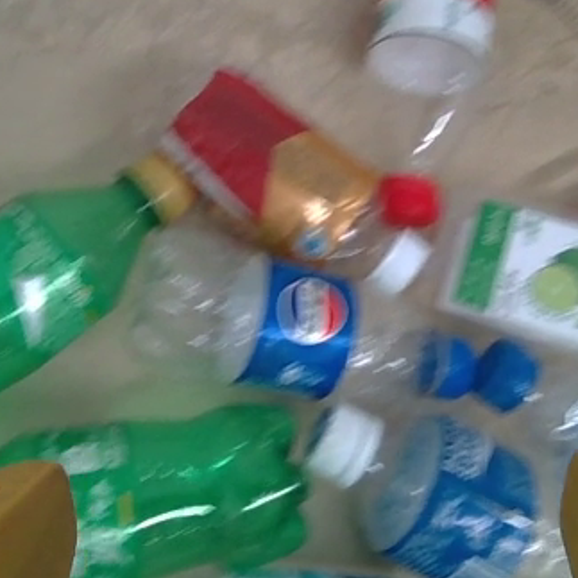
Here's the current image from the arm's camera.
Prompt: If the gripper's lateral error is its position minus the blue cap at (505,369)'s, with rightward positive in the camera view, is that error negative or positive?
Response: Negative.

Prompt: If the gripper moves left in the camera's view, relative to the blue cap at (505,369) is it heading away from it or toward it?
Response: Away from it.

